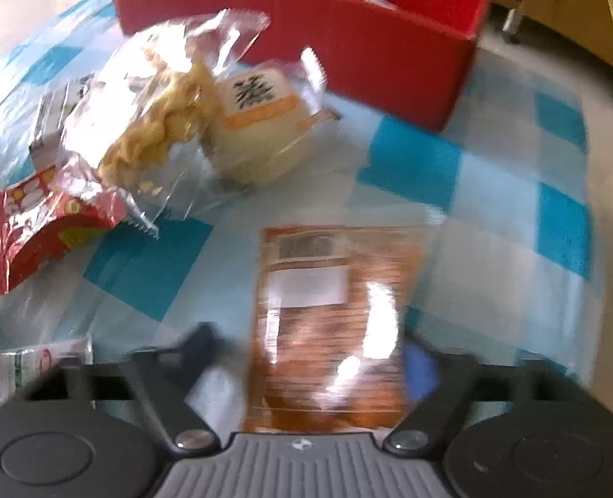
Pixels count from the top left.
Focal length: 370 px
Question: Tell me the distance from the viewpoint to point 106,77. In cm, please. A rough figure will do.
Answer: Looking through the camera, point 106,77 is about 16cm away.

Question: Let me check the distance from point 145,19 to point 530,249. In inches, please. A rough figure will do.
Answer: The estimated distance from point 530,249 to point 145,19 is 13in.

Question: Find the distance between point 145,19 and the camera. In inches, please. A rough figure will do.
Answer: The camera sees point 145,19 at a depth of 9in.

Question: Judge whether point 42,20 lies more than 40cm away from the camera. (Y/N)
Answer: Y

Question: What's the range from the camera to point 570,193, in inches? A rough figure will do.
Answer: Seen from the camera, point 570,193 lies at a depth of 8in.

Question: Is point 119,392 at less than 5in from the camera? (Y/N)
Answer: Y

